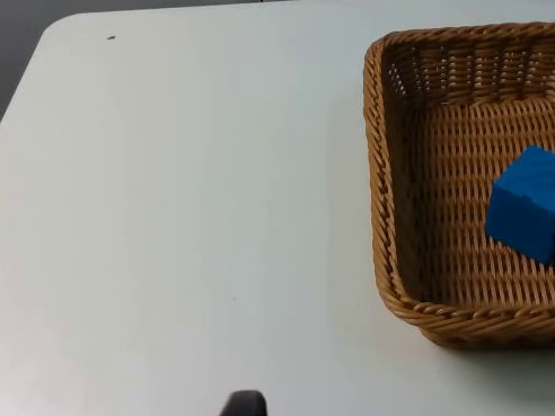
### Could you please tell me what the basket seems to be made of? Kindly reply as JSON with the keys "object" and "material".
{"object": "basket", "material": "woven wicker"}

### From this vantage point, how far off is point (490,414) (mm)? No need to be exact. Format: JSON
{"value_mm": 423}

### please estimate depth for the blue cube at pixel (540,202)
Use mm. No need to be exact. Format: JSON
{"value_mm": 454}

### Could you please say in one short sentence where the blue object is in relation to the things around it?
The blue cube is inside the brown basket.

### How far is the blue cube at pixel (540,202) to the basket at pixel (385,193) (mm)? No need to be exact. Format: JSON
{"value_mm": 102}

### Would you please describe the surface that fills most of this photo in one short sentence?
It is a plain white tabletop with a rounded corner.

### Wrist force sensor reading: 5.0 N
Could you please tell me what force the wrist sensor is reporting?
5.0 N

